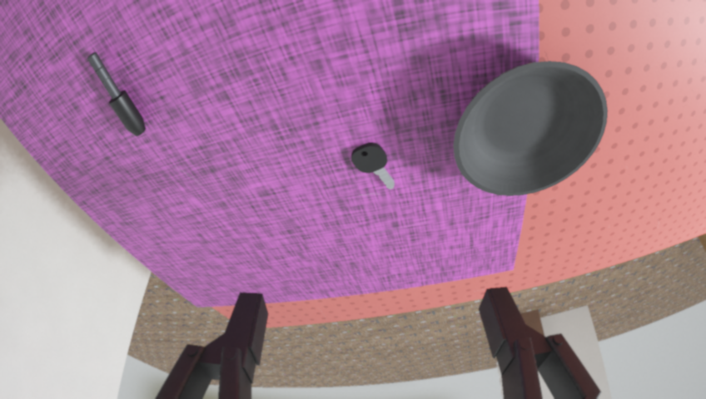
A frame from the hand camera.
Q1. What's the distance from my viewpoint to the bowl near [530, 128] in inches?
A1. Around 7.2 inches.

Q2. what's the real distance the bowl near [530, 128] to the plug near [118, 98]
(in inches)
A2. They're about 9.2 inches apart.

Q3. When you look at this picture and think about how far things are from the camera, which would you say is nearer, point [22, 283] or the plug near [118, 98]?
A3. The plug near [118, 98] is in front.

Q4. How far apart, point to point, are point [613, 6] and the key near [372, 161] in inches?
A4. Just about 6.5 inches.

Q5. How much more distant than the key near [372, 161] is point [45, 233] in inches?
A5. My estimate is 7.1 inches.

